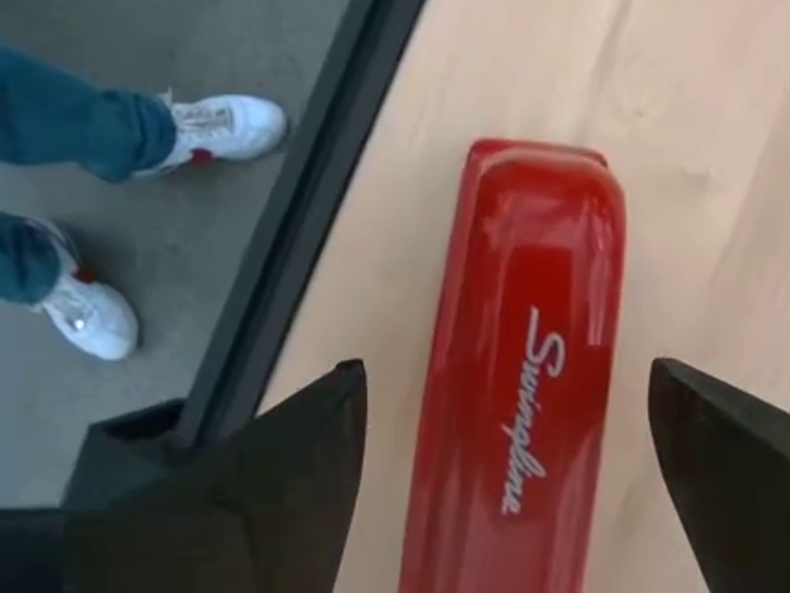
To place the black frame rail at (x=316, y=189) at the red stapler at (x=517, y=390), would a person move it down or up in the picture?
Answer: Down.
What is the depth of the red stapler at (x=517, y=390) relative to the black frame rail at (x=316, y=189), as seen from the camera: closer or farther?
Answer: Closer.
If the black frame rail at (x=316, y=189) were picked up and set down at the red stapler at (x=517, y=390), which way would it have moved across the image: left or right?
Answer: Right.
